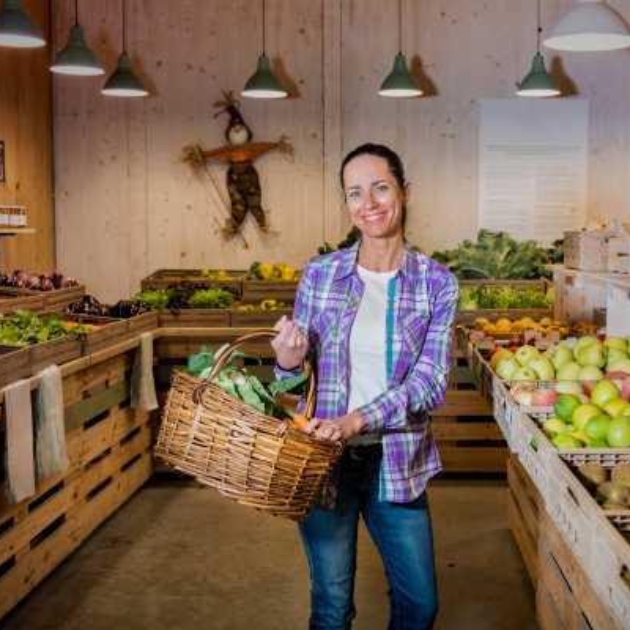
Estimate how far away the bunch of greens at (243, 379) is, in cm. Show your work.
Opposite edges: (190, 355), (292, 391)
Physical span: about 28.1 cm
Span in pixels = sqrt((292 - 190)^2 + (391 - 355)^2) = 108 px
Focal length: about 880 px
Depth = focal length * physical span / span in pixels = 880 * 28.1 / 108 = 229.0 cm
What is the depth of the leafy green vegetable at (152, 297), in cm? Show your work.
Opposite edges: (133, 298), (170, 299)
Physical span: about 24.2 cm
Span in pixels = sqrt((170 - 133)^2 + (299 - 298)^2) = 37 px
Depth = focal length * physical span / span in pixels = 880 * 24.2 / 37 = 575.6 cm
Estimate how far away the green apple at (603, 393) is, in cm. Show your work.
Opposite edges: (590, 393), (620, 393)
Physical span: about 10.2 cm
Span in pixels = 620 - 590 = 30 px
Depth = focal length * physical span / span in pixels = 880 * 10.2 / 30 = 299.2 cm
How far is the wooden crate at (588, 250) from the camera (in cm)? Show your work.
Opposite edges: (563, 234), (613, 234)
Physical span: about 24.0 cm
Span in pixels = 613 - 563 = 50 px
Depth = focal length * physical span / span in pixels = 880 * 24.0 / 50 = 422.4 cm
